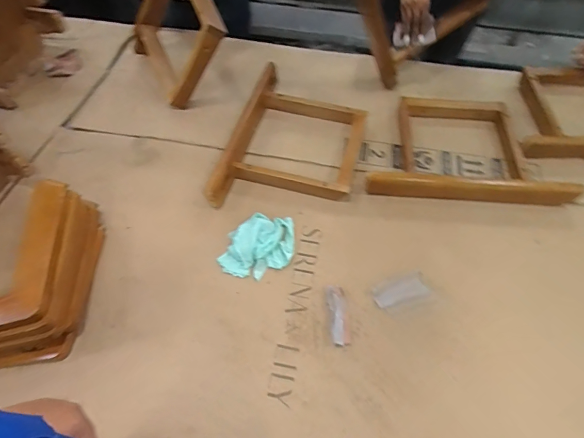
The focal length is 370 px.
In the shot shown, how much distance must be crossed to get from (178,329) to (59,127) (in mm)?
749

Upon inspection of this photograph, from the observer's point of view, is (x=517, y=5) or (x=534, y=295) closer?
(x=534, y=295)

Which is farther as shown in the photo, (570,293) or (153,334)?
(570,293)

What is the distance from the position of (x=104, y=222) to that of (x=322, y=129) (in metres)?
0.621

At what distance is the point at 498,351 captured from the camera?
0.750 metres

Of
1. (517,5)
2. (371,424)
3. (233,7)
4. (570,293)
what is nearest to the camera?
(371,424)

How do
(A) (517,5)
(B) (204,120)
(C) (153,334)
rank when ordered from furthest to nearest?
1. (A) (517,5)
2. (B) (204,120)
3. (C) (153,334)

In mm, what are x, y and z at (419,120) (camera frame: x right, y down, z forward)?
(348, -269, 1002)

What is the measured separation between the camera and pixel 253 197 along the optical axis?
895 millimetres

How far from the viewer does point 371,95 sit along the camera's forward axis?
43.57 inches

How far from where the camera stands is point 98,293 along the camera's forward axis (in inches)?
31.34

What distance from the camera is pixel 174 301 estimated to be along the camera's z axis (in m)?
0.786

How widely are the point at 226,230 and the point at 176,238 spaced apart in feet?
0.393

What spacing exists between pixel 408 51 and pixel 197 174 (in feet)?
2.192

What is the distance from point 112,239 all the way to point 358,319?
0.590 meters

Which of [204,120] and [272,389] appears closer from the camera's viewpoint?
[272,389]

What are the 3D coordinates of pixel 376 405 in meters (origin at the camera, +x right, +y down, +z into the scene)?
(0.153, 0.339, 0.668)

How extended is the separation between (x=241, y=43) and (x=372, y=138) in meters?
0.558

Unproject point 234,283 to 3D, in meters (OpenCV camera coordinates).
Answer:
(-0.125, 0.141, 0.800)

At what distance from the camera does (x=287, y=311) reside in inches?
30.10

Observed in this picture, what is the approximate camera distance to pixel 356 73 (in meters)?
1.141

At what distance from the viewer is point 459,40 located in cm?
118.8

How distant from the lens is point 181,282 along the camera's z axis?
809 millimetres
